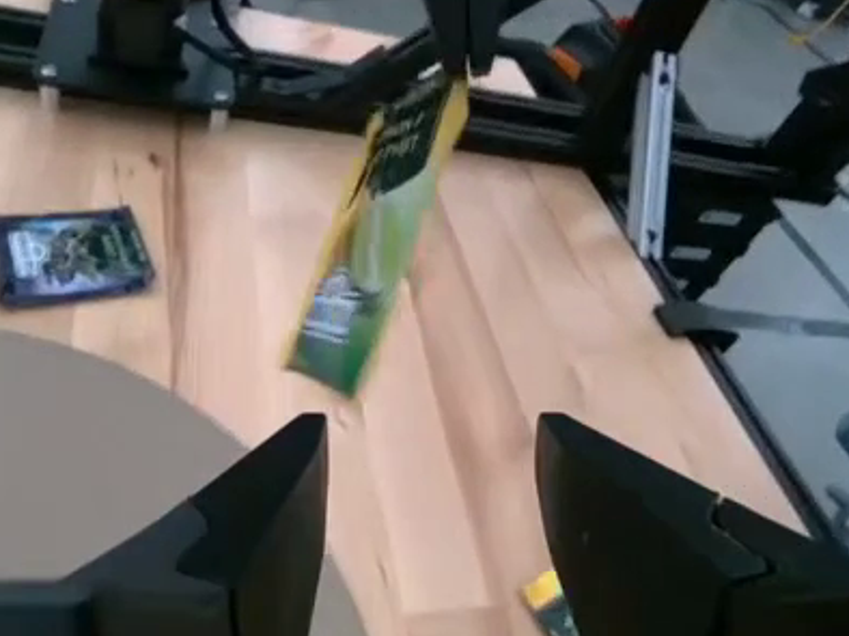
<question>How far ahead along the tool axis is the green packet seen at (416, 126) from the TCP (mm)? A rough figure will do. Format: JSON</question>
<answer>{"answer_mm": 55}</answer>
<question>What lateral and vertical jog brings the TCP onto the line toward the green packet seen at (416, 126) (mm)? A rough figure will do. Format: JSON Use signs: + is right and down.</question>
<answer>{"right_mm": -1, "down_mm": -45}</answer>
